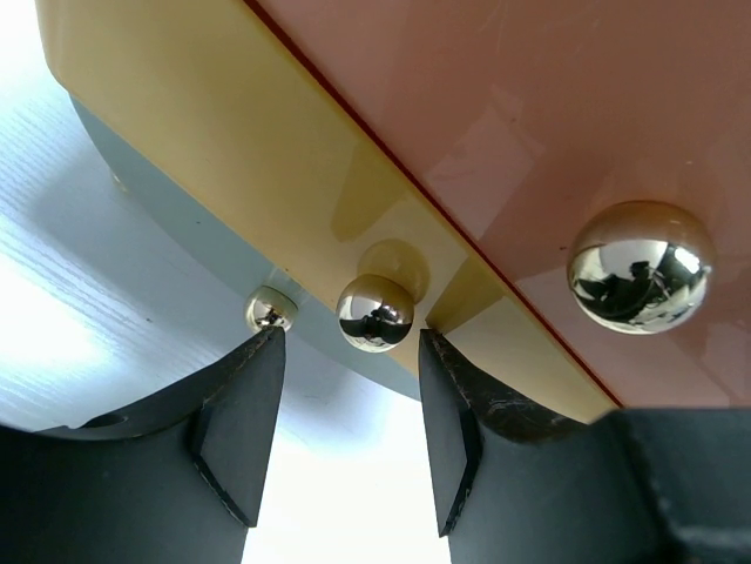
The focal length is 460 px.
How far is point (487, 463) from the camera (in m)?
0.063
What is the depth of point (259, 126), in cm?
10.5
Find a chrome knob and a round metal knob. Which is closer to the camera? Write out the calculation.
Chrome knob: pixel (270, 308), depth ≈ 19.5 cm
Round metal knob: pixel (373, 308), depth ≈ 12.8 cm
Depths: 12.8 < 19.5
Answer: round metal knob
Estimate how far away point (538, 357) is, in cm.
13.6
